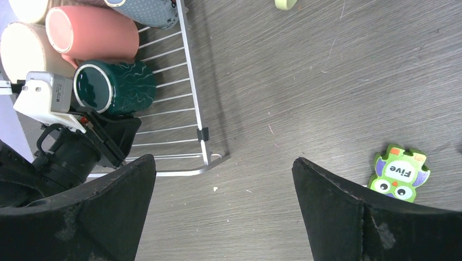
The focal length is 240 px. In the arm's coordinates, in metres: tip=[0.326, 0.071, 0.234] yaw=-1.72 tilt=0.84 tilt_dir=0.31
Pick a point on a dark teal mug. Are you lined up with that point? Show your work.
Dark teal mug: at (114, 86)
Spot straight below the gripper: (293, 125)
Gap right in the image ≈ -0.226 m
Gap up in the image ≈ 0.057 m
Image right, in the arm's axes = (cos(yaw), sin(yaw)) = (cos(-1.72), sin(-1.72)) = (-0.149, -0.989)
Image up, in the arm's axes = (-sin(yaw), cos(yaw)) = (0.989, -0.149)
Move = gap right × image right + gap up × image up = -0.226 × (-0.149, -0.989) + 0.057 × (0.989, -0.149) = (0.090, 0.215) m
Goal = tip + move = (0.326, 0.071) + (0.090, 0.215) = (0.416, 0.286) m
Length of the move = √(0.090² + 0.215²) = 0.233 m
Lined up (within 0.02 m)? 0.233 ≥ 0.02, so no
